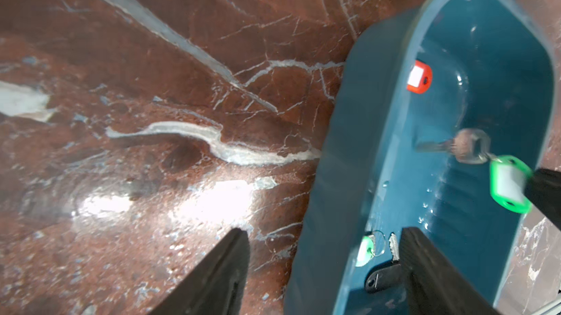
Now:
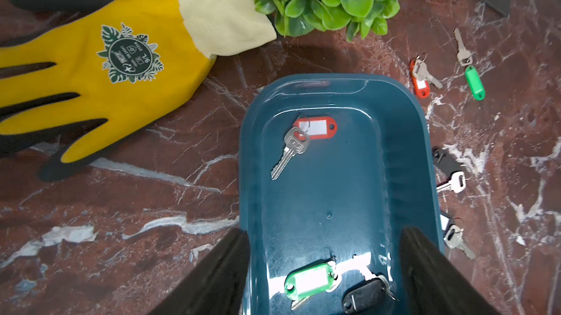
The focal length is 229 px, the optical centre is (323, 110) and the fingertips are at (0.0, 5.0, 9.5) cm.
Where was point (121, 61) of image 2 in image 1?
out of view
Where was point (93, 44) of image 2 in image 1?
out of view
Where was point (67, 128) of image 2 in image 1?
out of view
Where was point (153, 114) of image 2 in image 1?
out of view
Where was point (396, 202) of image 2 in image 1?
[449, 190]
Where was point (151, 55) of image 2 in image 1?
out of view
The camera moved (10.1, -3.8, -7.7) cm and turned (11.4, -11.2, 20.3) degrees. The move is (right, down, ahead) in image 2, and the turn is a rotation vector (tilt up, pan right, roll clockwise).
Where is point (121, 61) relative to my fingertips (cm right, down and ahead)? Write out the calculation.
In image 1: out of view, so can't triangulate
Depth ≈ 18.2 cm
Right of the camera ≈ -16.1 cm
Down from the camera ≈ -3.6 cm
Offset = (right, down, depth) - fingertips = (-16.1, -3.6, 18.2) - (0.0, 5.0, 9.5) = (-16.1, -8.6, 8.7) cm
Between the fingers? no
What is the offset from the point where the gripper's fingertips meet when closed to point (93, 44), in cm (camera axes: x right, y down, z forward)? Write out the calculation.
In image 1: out of view, so can't triangulate
Depth ≈ 17.4 cm
Right of the camera ≈ -17.5 cm
Down from the camera ≈ -4.7 cm
Offset = (right, down, depth) - fingertips = (-17.5, -4.7, 17.4) - (0.0, 5.0, 9.5) = (-17.5, -9.7, 7.9) cm
Between the fingers? no
